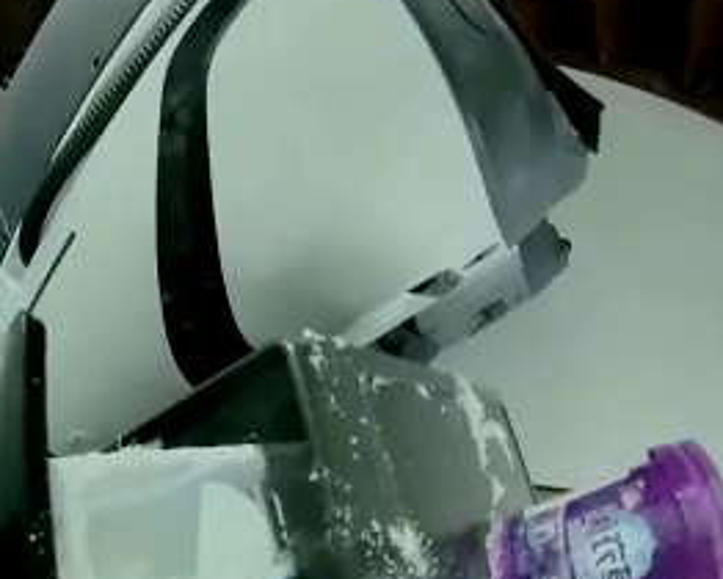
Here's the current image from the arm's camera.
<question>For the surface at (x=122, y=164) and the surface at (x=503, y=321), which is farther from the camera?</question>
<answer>The surface at (x=503, y=321) is further.</answer>
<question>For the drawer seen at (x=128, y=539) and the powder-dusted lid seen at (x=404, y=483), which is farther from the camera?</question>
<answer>The powder-dusted lid is further.</answer>
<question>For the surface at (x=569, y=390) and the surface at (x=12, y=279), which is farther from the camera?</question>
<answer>The surface at (x=569, y=390) is further.</answer>
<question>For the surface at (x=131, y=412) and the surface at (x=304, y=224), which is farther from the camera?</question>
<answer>The surface at (x=131, y=412) is further.</answer>
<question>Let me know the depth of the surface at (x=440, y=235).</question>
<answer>Approximately 0.449 m.</answer>
